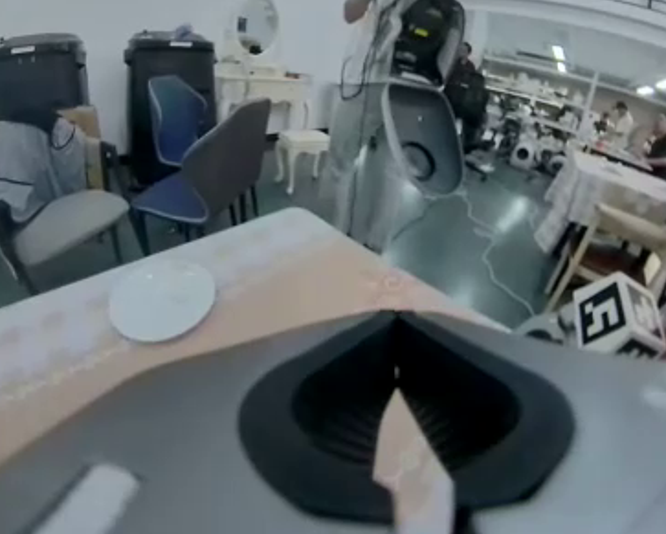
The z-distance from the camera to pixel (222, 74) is 189.1 centimetres.
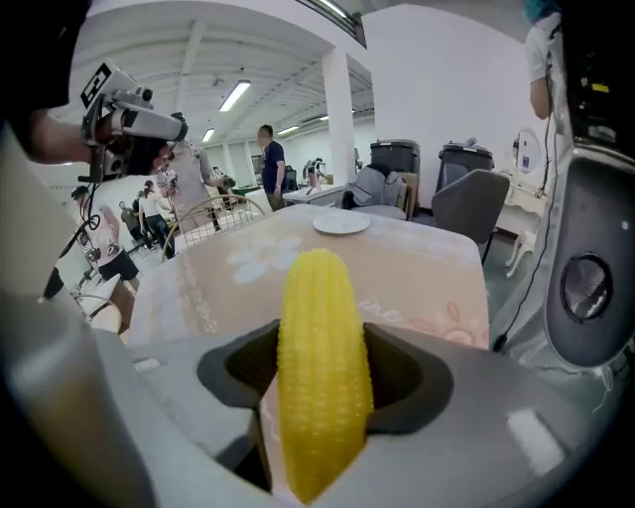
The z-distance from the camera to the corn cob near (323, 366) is 6.3 centimetres.
